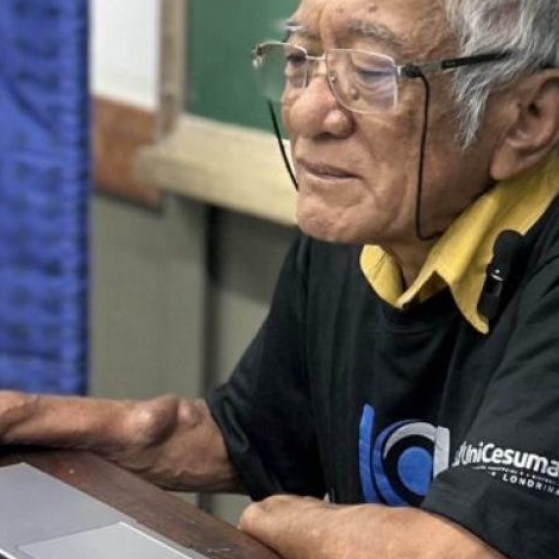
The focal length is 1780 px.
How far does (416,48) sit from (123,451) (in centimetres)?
45

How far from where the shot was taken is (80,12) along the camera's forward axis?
2.49 meters

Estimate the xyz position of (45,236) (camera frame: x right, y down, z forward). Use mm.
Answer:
(-338, -63, 2568)

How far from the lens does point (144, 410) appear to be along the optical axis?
1557 millimetres

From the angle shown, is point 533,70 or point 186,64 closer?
point 533,70

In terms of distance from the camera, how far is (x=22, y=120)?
2545mm

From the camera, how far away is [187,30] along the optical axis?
2.74 m

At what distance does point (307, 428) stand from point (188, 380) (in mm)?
1240

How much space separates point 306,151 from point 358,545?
37 cm

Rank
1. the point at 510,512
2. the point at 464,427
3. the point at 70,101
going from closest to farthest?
the point at 510,512 < the point at 464,427 < the point at 70,101

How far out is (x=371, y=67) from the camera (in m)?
1.38

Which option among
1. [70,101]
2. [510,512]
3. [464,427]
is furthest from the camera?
[70,101]

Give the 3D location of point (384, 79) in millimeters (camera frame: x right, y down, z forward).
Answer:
(81, -155, 1377)

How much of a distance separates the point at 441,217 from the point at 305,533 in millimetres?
306

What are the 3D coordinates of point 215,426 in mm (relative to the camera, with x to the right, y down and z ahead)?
(-59, 135, 1641)

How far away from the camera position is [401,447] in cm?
144

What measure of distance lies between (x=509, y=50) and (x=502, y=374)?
0.86 ft

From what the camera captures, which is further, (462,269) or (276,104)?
(276,104)

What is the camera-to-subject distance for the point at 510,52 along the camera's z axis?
137 cm

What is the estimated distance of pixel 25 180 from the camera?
2.56 metres

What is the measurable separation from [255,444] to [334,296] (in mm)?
166

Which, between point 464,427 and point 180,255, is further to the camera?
point 180,255

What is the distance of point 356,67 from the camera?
1385 millimetres
